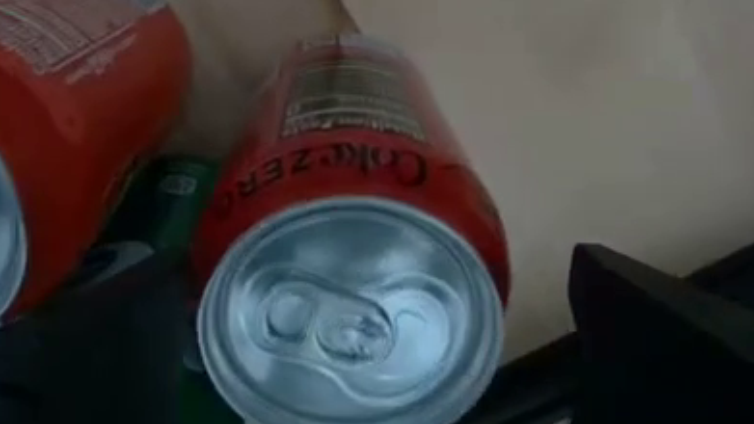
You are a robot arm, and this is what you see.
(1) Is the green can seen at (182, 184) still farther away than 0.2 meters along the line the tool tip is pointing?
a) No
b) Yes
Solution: a
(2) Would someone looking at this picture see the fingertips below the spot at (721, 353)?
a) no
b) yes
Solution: a
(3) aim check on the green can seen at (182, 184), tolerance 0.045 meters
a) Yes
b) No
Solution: b
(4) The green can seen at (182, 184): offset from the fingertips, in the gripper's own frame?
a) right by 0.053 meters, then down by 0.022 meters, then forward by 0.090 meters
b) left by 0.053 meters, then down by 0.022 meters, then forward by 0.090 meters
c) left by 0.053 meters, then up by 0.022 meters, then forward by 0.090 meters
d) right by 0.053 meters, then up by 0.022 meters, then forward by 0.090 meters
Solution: b
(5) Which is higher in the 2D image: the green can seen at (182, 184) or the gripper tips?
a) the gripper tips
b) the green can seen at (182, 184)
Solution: b
